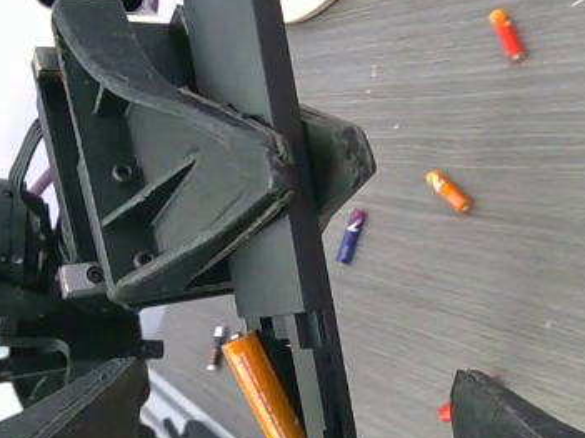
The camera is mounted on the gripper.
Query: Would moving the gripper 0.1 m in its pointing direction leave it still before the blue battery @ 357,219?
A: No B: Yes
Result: B: Yes
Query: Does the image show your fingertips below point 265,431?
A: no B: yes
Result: A: no
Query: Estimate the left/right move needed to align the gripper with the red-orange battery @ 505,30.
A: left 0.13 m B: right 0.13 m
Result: B: right 0.13 m
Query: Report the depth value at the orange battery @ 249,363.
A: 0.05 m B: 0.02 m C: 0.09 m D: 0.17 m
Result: D: 0.17 m
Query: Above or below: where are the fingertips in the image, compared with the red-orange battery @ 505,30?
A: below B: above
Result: A: below
